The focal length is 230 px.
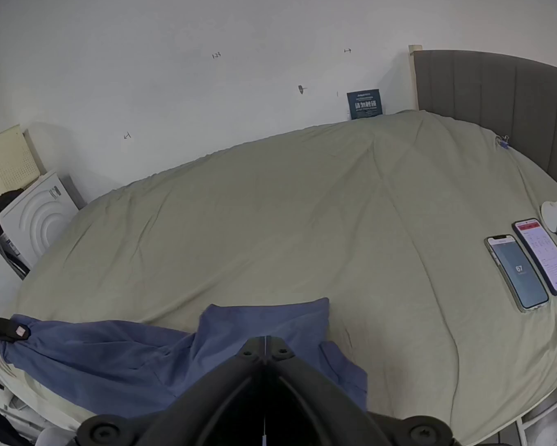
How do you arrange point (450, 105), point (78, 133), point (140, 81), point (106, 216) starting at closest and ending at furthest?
1. point (450, 105)
2. point (106, 216)
3. point (140, 81)
4. point (78, 133)

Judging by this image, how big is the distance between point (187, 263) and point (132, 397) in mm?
278

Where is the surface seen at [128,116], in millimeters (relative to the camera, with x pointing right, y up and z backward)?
(-824, 615, -1036)

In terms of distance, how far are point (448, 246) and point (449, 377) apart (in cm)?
20.7

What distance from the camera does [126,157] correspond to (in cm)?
117.2

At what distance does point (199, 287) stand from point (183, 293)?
0.110 feet

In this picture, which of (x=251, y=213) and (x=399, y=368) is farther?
(x=251, y=213)

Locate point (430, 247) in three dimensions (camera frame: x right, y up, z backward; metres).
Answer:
(0.240, -0.034, -0.317)

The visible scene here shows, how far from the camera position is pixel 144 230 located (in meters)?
0.59

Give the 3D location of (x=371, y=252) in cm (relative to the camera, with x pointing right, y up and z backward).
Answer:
(14.5, -4.4, -34.3)

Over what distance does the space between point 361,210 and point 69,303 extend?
733 millimetres

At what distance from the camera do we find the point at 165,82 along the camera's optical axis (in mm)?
964

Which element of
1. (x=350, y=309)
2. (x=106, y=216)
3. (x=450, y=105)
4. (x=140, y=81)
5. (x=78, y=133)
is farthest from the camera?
(x=78, y=133)

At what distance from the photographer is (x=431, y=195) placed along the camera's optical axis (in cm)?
40.8

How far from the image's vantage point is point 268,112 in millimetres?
1089

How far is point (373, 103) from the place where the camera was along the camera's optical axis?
41.48 inches

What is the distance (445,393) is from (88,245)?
0.99 metres

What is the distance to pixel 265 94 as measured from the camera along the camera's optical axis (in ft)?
3.41

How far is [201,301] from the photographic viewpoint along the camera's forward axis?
341mm

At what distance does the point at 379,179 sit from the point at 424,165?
142 millimetres

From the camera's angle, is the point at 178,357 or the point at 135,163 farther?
the point at 135,163

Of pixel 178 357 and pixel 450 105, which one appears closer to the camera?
pixel 178 357

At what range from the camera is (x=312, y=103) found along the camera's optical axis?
106.7 centimetres
